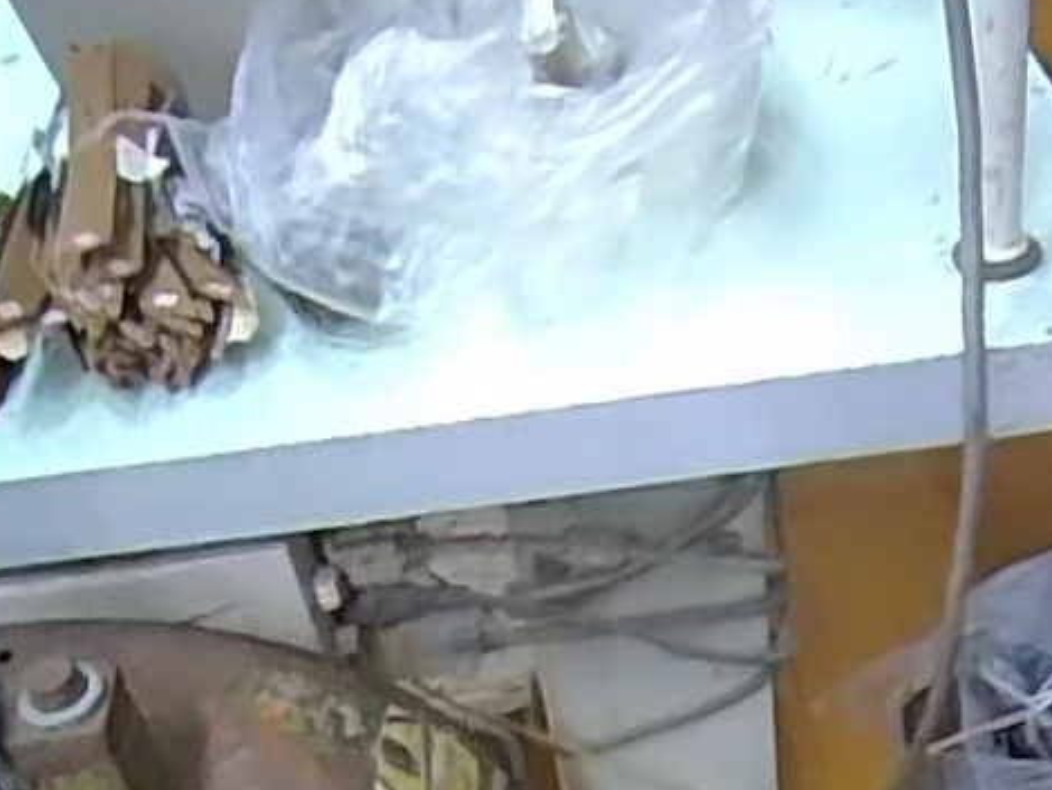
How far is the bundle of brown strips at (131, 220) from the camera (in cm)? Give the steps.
Endpoints: (69, 53), (198, 380)
Physical size ≈ 12.9 cm
Apparent size = √((198 - 69)² + (380 - 53)²) = 352 px
Focal length ≈ 1480 px
Depth = focal length × physical size / apparent size = 1480 × 12.9 / 352 = 54.2 cm
